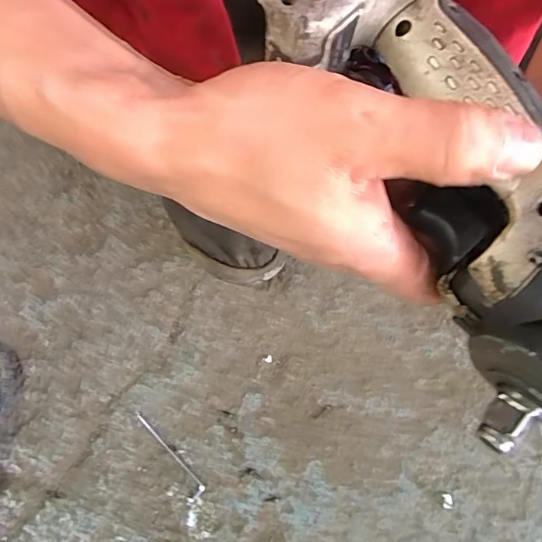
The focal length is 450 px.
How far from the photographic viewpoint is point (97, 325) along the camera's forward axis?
43.2 cm

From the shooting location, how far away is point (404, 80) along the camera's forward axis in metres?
0.178

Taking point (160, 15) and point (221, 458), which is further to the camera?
point (221, 458)

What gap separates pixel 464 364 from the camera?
40.9cm

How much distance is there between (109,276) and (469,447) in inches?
14.48

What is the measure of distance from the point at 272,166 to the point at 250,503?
32.6 centimetres

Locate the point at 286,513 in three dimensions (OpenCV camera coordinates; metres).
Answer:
(0.013, 0.202, 0.375)

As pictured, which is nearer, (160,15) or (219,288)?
(160,15)

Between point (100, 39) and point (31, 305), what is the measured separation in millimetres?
335

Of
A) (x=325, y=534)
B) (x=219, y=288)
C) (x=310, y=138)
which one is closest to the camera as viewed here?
(x=310, y=138)

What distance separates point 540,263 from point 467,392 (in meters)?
0.288

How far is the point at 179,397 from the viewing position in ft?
1.340

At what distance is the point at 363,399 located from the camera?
1.328 feet

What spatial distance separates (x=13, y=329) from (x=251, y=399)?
9.40 inches

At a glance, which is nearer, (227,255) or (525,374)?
(525,374)

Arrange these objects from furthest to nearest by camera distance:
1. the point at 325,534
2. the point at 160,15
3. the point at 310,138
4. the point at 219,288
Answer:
the point at 219,288
the point at 325,534
the point at 160,15
the point at 310,138

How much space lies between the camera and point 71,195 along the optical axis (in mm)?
481

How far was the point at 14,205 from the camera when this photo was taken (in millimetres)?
477

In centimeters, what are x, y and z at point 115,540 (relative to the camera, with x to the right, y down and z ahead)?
(-12.7, 22.1, 36.9)

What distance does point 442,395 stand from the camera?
15.78 inches

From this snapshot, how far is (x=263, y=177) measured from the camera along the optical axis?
0.149 metres

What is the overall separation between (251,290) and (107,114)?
0.971 ft

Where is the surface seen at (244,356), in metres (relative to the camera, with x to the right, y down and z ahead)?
(-0.025, 0.080, 0.420)
